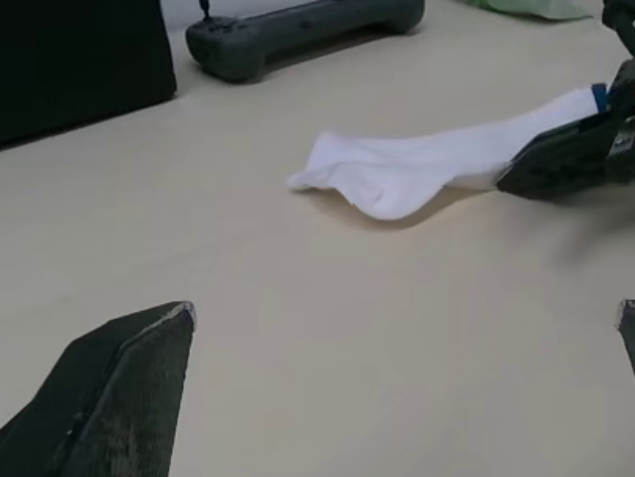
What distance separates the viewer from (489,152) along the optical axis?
14.27 inches

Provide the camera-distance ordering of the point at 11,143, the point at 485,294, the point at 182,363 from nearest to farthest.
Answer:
the point at 182,363
the point at 485,294
the point at 11,143

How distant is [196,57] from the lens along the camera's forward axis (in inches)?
22.54

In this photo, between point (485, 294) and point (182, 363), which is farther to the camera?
point (485, 294)

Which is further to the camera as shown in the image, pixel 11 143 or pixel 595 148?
pixel 11 143

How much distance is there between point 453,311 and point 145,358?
8.12 inches

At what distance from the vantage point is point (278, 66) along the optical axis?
1.880 ft

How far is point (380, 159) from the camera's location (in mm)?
370

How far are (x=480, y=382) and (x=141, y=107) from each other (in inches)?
14.83

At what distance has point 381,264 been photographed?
0.301 meters

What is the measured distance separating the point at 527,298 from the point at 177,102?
35.1 centimetres

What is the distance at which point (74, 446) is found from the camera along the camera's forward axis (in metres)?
0.061

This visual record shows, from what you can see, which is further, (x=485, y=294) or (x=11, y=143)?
(x=11, y=143)

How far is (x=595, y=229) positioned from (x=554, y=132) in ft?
0.173

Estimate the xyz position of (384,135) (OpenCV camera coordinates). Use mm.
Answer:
(46, -70, 423)

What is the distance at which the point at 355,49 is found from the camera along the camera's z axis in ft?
1.965

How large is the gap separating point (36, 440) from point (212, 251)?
261 mm

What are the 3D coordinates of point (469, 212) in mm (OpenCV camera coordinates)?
(82, -14, 332)

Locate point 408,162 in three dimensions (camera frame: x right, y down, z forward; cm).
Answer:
(5.3, -4.5, 36.5)

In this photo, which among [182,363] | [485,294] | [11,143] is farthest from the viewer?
[11,143]

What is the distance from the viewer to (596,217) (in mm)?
315

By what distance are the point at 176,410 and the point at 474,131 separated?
0.327 m

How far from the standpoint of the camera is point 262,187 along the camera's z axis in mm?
374
